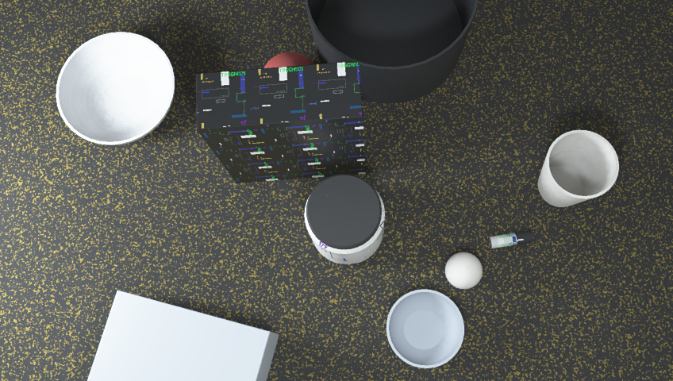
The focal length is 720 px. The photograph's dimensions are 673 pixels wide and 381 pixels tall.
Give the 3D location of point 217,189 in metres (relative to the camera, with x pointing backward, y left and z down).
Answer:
(-0.896, 0.149, -0.001)

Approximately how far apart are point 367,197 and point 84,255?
0.368 m

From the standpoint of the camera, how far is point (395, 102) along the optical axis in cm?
91.0

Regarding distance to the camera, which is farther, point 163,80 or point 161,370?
point 163,80

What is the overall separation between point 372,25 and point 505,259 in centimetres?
34.4

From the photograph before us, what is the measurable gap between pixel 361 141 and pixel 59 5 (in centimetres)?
49.1

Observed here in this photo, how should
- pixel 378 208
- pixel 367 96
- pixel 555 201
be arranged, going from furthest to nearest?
pixel 367 96 > pixel 555 201 > pixel 378 208

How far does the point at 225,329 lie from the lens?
2.550 ft

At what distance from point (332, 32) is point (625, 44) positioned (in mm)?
375

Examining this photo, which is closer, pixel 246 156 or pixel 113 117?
pixel 246 156

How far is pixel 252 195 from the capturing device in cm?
89.2

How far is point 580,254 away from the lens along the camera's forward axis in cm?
85.5

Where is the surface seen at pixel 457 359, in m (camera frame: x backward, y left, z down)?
(-0.833, -0.140, 0.196)

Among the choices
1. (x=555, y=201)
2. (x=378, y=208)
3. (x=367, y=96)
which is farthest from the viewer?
(x=367, y=96)

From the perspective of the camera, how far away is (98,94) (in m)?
0.930

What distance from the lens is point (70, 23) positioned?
3.155ft

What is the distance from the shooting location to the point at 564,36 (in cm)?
92.2

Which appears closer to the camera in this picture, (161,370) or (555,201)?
(161,370)

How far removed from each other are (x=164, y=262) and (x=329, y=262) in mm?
202

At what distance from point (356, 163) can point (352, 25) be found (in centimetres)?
20.5

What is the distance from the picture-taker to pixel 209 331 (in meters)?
0.778

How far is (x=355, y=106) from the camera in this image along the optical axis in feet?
2.266

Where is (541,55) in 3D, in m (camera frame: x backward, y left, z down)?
(-0.917, -0.262, -0.172)
